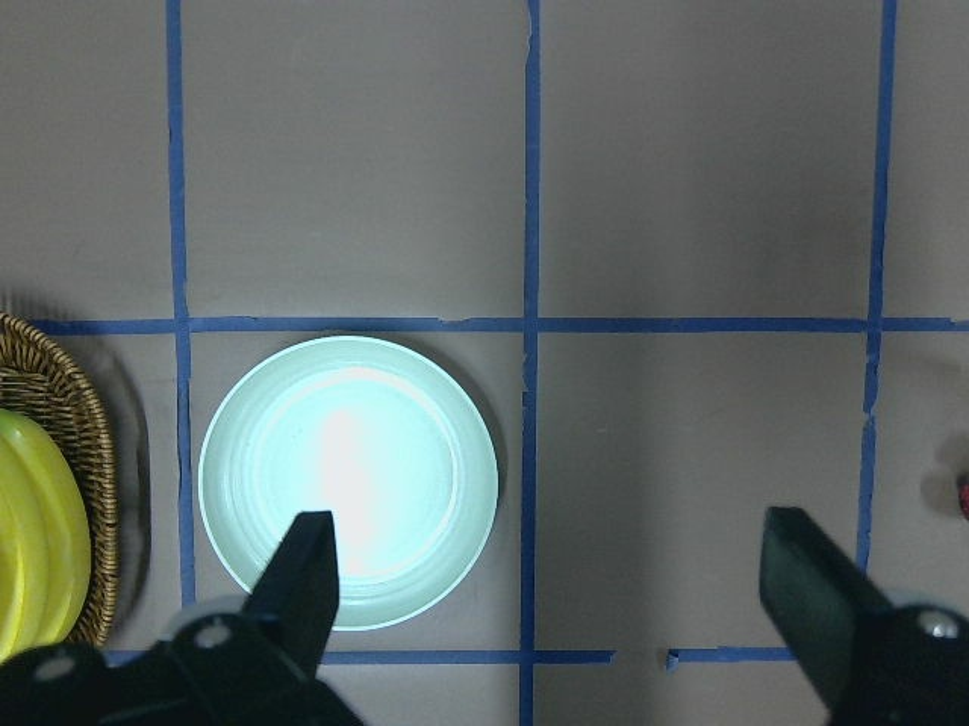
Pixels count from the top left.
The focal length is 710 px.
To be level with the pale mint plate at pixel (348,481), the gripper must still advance 30.8 cm.
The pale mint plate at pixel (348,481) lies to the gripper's left.
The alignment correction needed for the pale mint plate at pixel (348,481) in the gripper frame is 12.0 cm left and 11.1 cm down.
